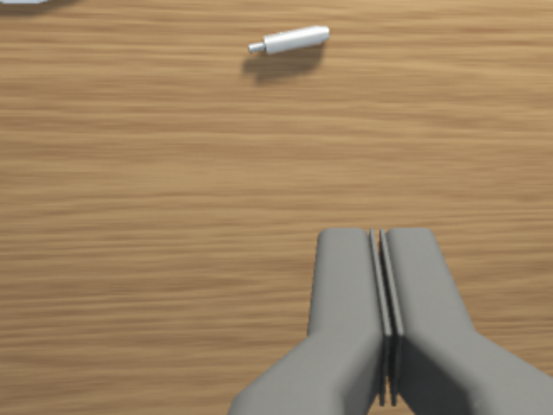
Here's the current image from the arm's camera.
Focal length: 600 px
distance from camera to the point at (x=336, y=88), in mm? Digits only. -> 398
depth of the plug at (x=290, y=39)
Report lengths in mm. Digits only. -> 374
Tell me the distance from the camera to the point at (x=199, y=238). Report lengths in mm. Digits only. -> 427
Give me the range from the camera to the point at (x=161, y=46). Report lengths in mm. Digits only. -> 383
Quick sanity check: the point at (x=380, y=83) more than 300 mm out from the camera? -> yep
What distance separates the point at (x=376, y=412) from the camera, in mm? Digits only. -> 486
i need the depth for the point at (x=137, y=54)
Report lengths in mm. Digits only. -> 384
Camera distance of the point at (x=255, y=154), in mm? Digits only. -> 410
